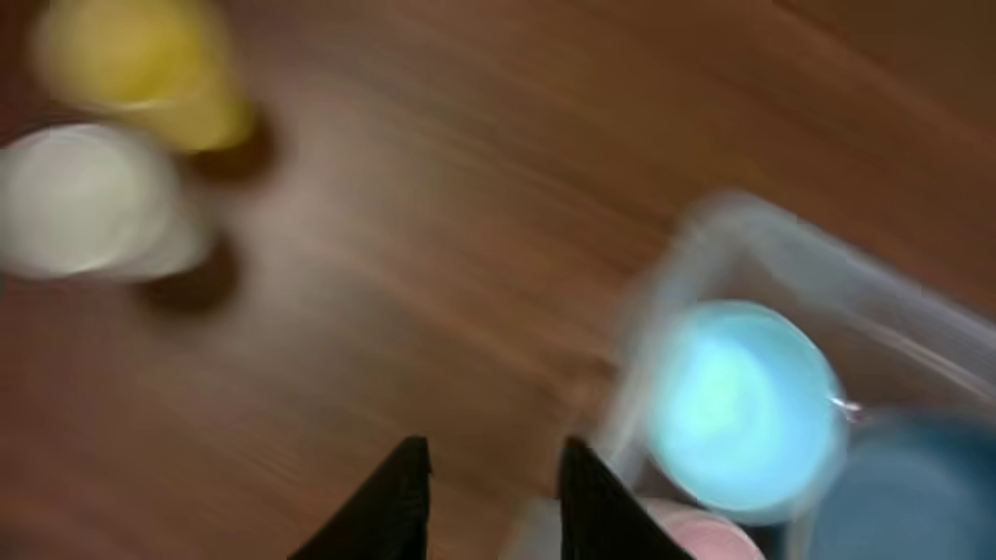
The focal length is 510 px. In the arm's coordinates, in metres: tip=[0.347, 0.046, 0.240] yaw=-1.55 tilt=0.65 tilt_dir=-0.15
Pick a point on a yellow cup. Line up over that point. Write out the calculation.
Yellow cup: pixel (143, 66)
Spot straight below the gripper: (450, 396)
Gap right in the image ≈ -0.183 m
Gap up in the image ≈ 0.187 m
Image right, in the arm's axes = (cos(yaw), sin(yaw)) = (cos(-1.55), sin(-1.55)) = (0.021, -1.000)
Image up, in the arm's axes = (-sin(yaw), cos(yaw)) = (1.000, 0.021)
Move = gap right × image right + gap up × image up = -0.183 × (0.021, -1.000) + 0.187 × (1.000, 0.021) = (0.183, 0.187) m
Target = tip + move = (0.347, 0.046) + (0.183, 0.187) = (0.530, 0.233) m
Length of the move = √(0.183² + 0.187²) = 0.262 m
Already lined up (within 0.02 m)? 0.262 ≥ 0.02, so no
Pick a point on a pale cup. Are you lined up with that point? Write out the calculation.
Pale cup: pixel (94, 203)
Spot straight below the gripper: (450, 396)
Gap right in the image ≈ -0.196 m
Gap up in the image ≈ 0.103 m
Image right, in the arm's axes = (cos(yaw), sin(yaw)) = (cos(-1.55), sin(-1.55)) = (0.021, -1.000)
Image up, in the arm's axes = (-sin(yaw), cos(yaw)) = (1.000, 0.021)
Move = gap right × image right + gap up × image up = -0.196 × (0.021, -1.000) + 0.103 × (1.000, 0.021) = (0.099, 0.198) m
Target = tip + move = (0.347, 0.046) + (0.099, 0.198) = (0.446, 0.244) m
Length of the move = √(0.099² + 0.198²) = 0.221 m
Lined up (within 0.02 m)? 0.221 ≥ 0.02, so no
